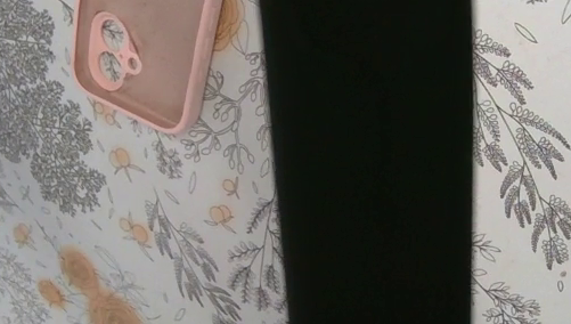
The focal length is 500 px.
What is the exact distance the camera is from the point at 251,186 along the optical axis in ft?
0.856

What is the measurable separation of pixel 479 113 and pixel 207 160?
0.466 ft

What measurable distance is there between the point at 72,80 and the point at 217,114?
0.314ft

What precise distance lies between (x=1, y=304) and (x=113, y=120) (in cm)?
20.4

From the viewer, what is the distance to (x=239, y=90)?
0.801 feet

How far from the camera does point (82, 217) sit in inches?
13.05

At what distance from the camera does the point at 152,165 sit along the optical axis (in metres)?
0.289

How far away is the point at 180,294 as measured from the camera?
314 millimetres

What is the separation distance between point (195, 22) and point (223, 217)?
0.103 m

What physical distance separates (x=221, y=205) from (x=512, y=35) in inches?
6.72

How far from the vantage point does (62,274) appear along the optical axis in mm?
361

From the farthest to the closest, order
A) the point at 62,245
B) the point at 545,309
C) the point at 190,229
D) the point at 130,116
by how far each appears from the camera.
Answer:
1. the point at 62,245
2. the point at 190,229
3. the point at 130,116
4. the point at 545,309

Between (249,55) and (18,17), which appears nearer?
(249,55)

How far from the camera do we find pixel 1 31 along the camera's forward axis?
309 millimetres

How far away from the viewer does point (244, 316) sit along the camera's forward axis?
0.968 ft

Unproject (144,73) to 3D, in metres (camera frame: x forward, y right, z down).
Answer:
(0.265, -0.071, -0.046)

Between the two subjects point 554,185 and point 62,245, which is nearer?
point 554,185

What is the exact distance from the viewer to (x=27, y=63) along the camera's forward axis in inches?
12.12

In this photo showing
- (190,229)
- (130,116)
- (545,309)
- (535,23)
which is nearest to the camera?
(535,23)

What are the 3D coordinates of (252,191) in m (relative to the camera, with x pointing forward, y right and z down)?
(0.262, -0.016, 0.015)

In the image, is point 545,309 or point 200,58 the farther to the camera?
point 200,58

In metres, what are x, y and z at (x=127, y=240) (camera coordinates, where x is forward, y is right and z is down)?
(0.319, -0.093, 0.046)

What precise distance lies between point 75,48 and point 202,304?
15.9 centimetres
